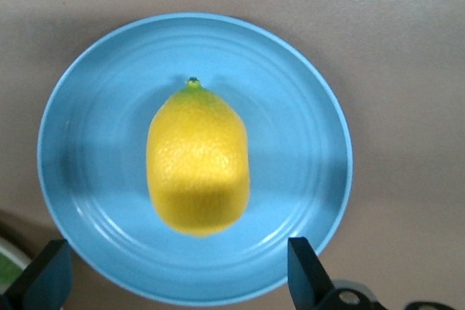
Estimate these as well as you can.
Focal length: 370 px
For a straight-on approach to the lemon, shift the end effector 0.008m right and 0.027m up.
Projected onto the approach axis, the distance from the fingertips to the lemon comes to 0.031m.
